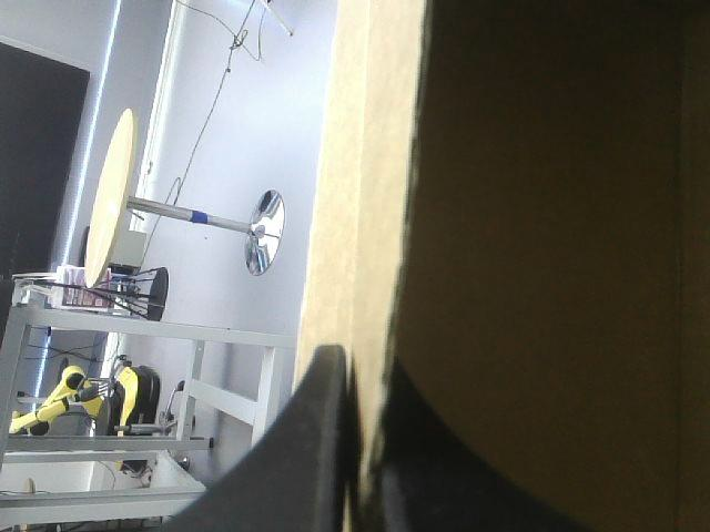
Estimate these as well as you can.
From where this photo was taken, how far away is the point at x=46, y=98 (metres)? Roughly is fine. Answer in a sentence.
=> The range from the camera to the point at x=46, y=98 is 3.8 m.
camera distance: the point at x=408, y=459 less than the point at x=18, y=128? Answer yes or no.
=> yes
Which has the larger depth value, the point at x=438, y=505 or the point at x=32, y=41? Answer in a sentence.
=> In terms of distance to the camera, between the point at x=438, y=505 and the point at x=32, y=41 the larger belongs to the point at x=32, y=41.
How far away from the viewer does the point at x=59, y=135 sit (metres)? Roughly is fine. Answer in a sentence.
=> The distance between the lens and the point at x=59, y=135 is 3.8 m.
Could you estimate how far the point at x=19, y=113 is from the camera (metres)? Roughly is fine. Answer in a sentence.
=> Measured from the camera, the point at x=19, y=113 is 3.7 m away.
